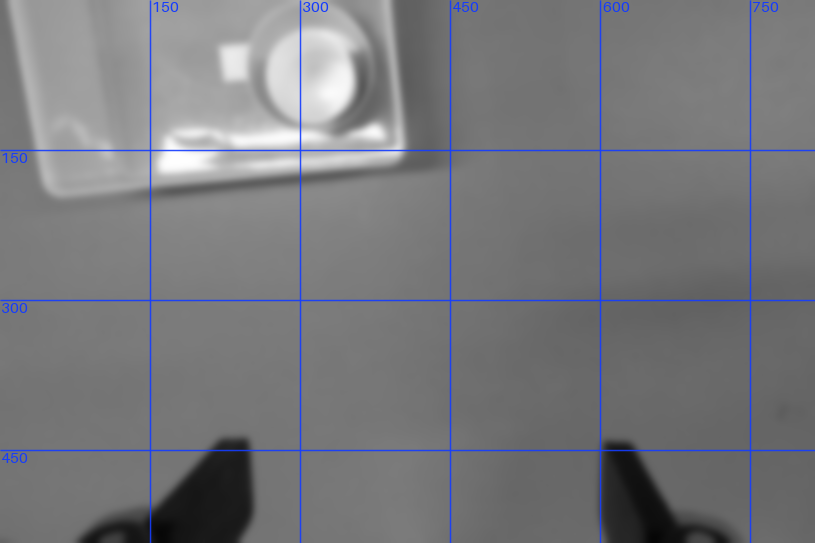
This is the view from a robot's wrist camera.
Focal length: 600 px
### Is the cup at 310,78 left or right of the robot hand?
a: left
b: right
a: left

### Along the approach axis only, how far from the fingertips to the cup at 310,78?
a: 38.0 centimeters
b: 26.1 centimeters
a: 38.0 centimeters

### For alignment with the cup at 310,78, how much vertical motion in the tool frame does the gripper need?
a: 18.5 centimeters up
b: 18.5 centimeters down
a: 18.5 centimeters up

